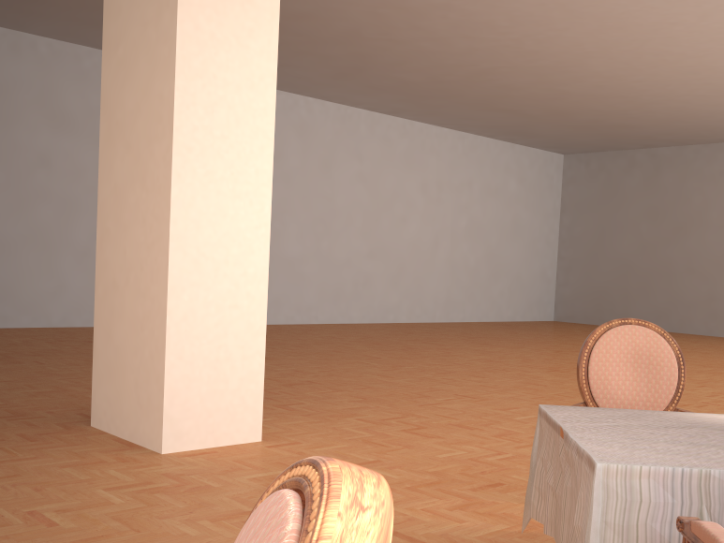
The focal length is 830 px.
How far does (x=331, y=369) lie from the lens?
855 cm

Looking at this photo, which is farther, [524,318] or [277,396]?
[524,318]

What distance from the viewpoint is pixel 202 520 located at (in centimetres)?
337

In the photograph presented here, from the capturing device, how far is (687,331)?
57.3 ft

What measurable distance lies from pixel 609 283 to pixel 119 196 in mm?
15691

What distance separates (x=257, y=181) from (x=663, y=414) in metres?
3.01

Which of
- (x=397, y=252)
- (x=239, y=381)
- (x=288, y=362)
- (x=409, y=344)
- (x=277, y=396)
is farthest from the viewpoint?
(x=397, y=252)

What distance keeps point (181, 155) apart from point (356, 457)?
6.28 feet

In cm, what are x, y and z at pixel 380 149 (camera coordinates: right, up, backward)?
(36, 232, -1597)

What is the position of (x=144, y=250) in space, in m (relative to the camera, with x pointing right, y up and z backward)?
(-1.22, 0.12, -4.70)

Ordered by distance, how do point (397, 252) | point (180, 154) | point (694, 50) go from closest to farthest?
1. point (180, 154)
2. point (694, 50)
3. point (397, 252)

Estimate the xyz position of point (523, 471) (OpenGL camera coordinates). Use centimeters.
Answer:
(88, -109, -447)

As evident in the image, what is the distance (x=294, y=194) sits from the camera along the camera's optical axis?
1463cm

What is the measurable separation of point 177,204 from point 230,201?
0.34 metres

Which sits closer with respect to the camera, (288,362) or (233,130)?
(233,130)

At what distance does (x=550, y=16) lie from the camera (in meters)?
9.50

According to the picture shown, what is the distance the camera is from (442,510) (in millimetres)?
3656

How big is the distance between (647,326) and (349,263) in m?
12.6

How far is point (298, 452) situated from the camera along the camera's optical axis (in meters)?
4.68

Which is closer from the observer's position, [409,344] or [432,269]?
[409,344]

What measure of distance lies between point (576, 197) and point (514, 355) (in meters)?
9.65

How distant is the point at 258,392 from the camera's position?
4.91 meters

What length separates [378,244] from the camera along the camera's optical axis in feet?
52.6
